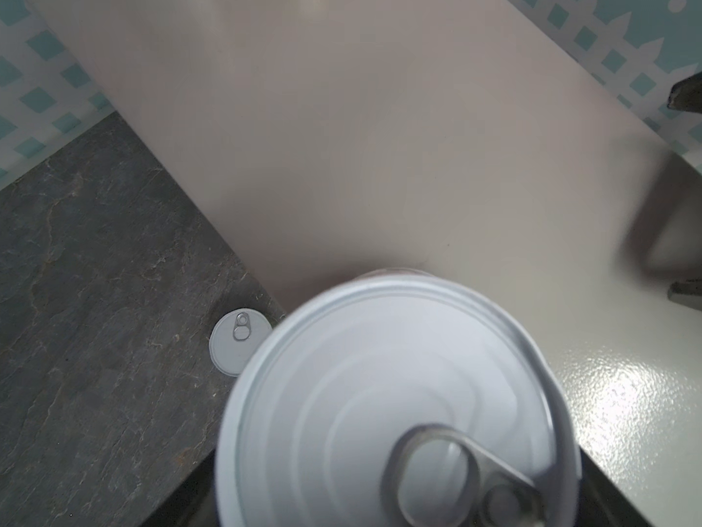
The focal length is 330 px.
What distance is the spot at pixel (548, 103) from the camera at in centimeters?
About 16.6 cm
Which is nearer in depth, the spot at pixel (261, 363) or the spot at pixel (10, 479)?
The spot at pixel (261, 363)
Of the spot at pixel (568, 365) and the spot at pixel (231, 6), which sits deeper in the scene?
The spot at pixel (231, 6)
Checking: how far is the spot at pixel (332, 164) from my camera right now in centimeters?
About 16.0 cm
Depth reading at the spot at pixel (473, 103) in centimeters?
About 16.7 cm
